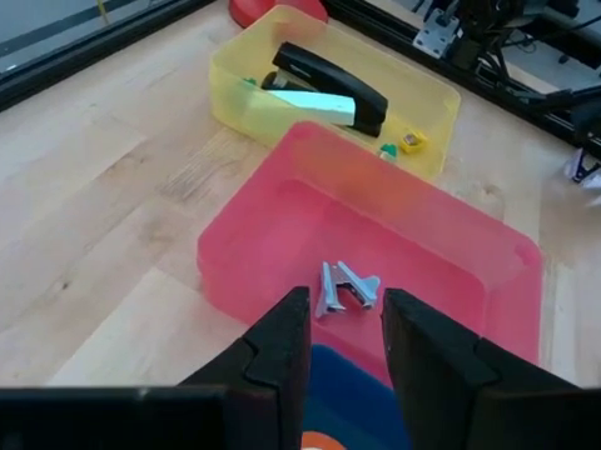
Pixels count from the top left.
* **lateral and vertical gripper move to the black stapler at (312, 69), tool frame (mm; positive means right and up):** (-5, 69)
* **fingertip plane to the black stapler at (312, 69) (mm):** 396
